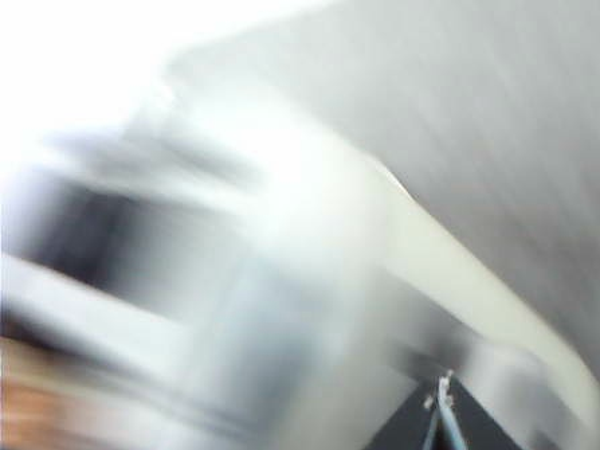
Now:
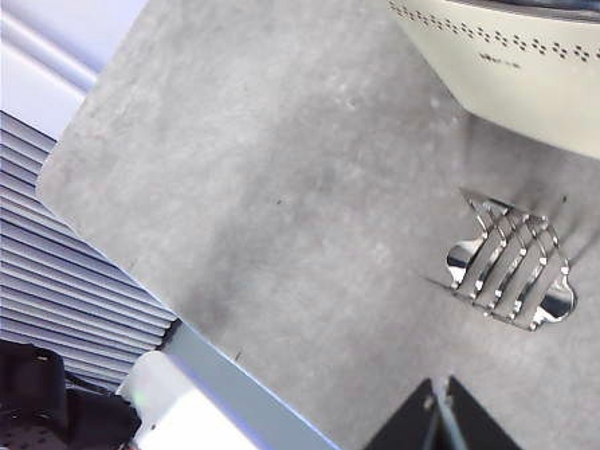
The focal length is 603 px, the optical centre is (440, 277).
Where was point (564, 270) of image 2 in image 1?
out of view
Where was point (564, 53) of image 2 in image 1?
out of view
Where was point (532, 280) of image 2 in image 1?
out of view
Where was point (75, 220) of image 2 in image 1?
out of view
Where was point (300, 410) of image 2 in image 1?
out of view
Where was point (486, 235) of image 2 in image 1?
out of view
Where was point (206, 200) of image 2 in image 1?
out of view
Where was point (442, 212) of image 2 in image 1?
out of view
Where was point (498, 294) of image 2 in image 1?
out of view
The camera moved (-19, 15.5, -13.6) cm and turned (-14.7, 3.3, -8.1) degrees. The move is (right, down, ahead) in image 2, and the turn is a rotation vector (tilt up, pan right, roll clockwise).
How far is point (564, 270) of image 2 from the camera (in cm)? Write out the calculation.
In image 1: out of view, so can't triangulate
Estimated depth ~ 44.1 cm
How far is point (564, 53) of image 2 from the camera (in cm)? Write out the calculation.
In image 1: out of view, so can't triangulate
Estimated depth ~ 32.6 cm
